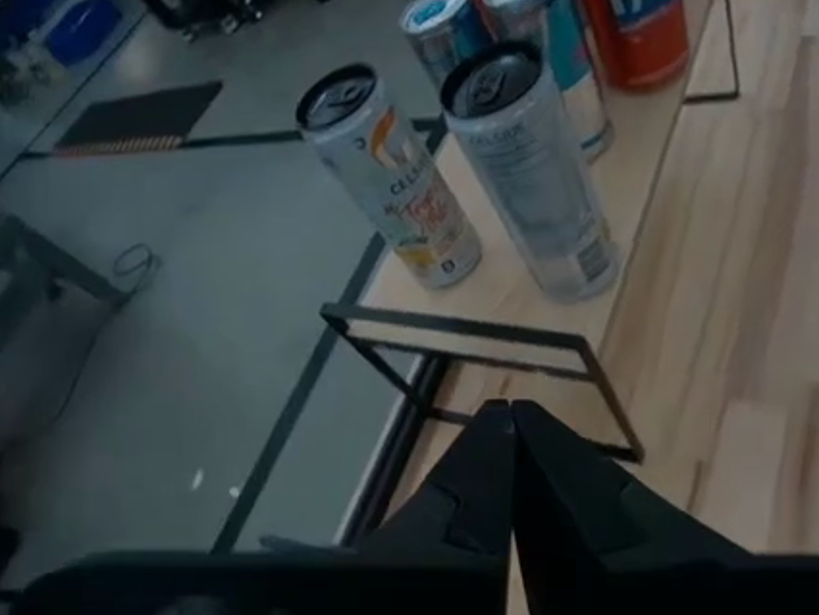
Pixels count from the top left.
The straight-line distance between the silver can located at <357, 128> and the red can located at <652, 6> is 9.0 inches.
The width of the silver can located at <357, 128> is 2.1 inches.
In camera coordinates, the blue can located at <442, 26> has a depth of 15.8 inches.
